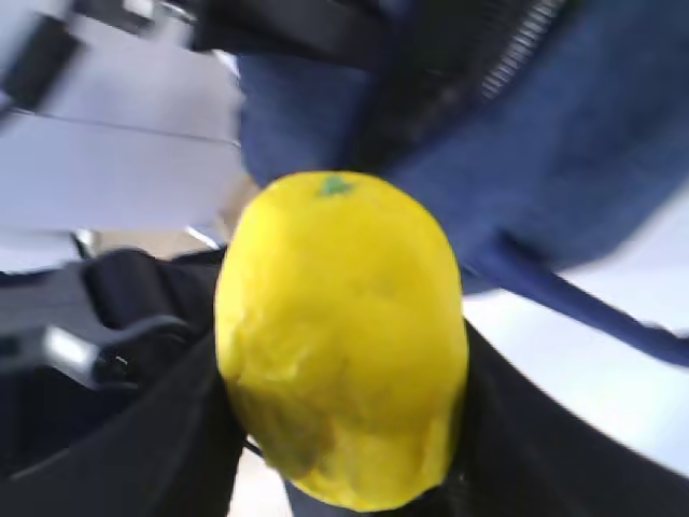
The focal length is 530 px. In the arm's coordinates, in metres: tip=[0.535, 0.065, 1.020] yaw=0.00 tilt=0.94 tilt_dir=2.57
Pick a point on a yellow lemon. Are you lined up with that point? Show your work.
Yellow lemon: at (342, 354)
Where the gripper would land if lowered straight down: (678, 291)
Gap right in the image ≈ 0.030 m, ignoring height (the point only appears left of the landing spot because of the viewpoint)
Gap up in the image ≈ 0.007 m, ignoring height (the point only appears below the landing spot because of the viewpoint)
Image right, in the arm's axes = (cos(yaw), sin(yaw)) = (cos(0.00), sin(0.00)) = (1.000, 0.000)
Image up, in the arm's axes = (-sin(yaw), cos(yaw)) = (0.000, 1.000)
Move = gap right * image right + gap up * image up = 0.030 * (1.000, 0.000) + 0.007 * (0.000, 1.000) = (0.030, 0.007) m
Goal = tip + move = (0.535, 0.065) + (0.030, 0.007) = (0.565, 0.072) m
Distance to move = sqrt(0.030^2 + 0.007^2) = 0.031 m
Lined up (within 0.02 m)? 0.031 >= 0.02, so no
